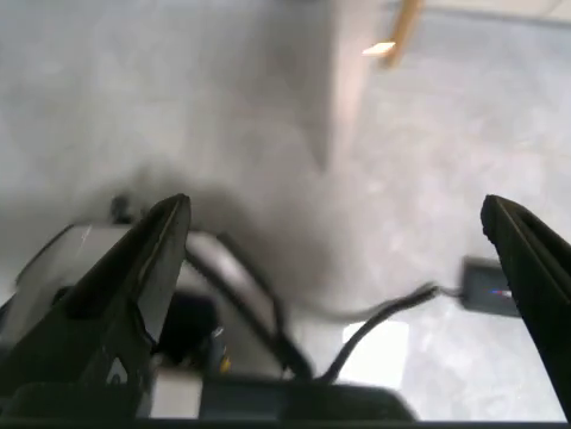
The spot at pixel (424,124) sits 82.1 centimetres from the camera.
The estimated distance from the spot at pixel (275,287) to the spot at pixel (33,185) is 59.2 centimetres.
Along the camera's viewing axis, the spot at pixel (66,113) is 91.0 centimetres out.
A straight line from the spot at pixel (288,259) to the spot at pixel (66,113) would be 59.9 centimetres long.
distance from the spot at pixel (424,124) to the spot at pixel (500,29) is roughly 26.0 centimetres
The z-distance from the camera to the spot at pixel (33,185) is 91.4 centimetres.
